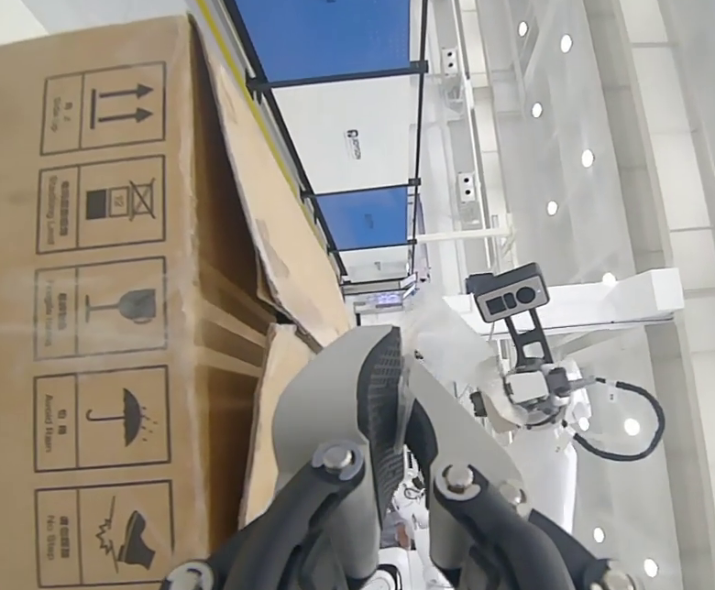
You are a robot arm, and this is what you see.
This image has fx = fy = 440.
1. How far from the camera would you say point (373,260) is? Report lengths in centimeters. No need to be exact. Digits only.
590
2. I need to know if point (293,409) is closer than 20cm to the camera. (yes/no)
Yes.
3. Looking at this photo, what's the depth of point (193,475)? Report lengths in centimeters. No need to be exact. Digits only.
14
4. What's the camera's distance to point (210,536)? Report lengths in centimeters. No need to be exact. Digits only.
14
